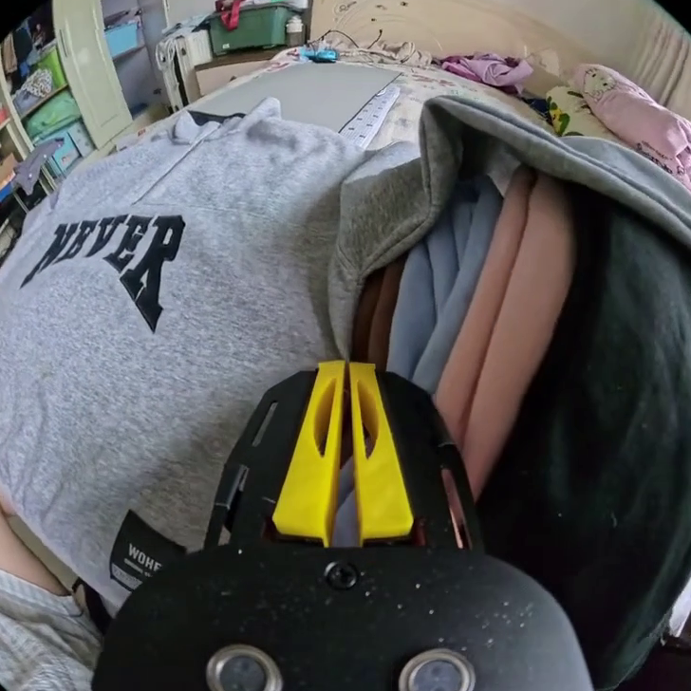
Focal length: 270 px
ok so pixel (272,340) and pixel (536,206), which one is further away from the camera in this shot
pixel (272,340)
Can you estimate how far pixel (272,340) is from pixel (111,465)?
around 182 millimeters
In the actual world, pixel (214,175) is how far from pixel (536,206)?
around 385 millimeters
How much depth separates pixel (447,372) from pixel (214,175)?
around 183 millimeters
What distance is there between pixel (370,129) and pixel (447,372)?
around 533 millimeters
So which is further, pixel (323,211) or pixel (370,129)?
pixel (370,129)
